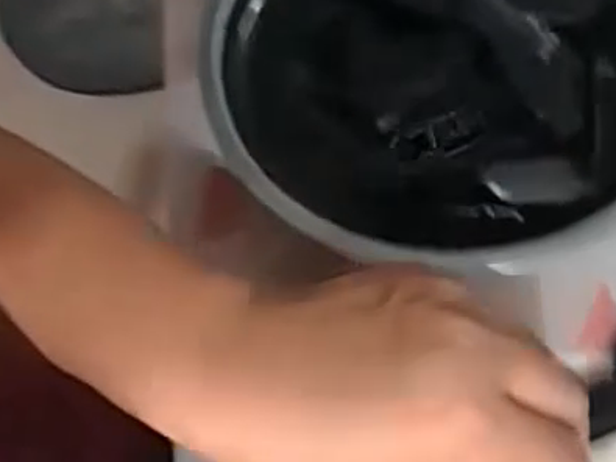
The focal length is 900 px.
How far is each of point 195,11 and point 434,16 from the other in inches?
4.32

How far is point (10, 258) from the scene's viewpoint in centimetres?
29.1

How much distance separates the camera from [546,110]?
34.9 centimetres

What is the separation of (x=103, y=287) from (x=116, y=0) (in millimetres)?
993

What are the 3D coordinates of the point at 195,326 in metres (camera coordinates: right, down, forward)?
(-0.031, 0.027, 0.265)

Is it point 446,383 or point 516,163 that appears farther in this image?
point 516,163

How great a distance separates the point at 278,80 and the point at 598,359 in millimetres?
180

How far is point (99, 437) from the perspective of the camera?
316 mm

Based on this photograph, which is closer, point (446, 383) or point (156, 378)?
point (446, 383)

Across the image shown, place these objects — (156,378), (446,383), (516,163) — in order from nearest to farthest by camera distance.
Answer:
1. (446,383)
2. (156,378)
3. (516,163)

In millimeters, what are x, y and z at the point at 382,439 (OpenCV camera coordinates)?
(20, 55, 238)

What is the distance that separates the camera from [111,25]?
1216 millimetres

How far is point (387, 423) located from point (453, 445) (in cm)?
1.8

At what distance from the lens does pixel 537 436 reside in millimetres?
243

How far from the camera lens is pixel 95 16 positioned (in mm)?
1217

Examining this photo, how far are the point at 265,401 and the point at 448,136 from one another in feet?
0.489

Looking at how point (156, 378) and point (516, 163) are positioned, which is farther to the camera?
point (516, 163)

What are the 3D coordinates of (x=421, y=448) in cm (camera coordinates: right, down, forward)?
(3.0, 5.6, 23.4)

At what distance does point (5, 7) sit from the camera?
48.83 inches

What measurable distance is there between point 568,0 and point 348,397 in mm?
225

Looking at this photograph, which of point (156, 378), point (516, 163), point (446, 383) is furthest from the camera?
point (516, 163)

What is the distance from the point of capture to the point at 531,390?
245 mm

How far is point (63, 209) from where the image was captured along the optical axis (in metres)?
0.306
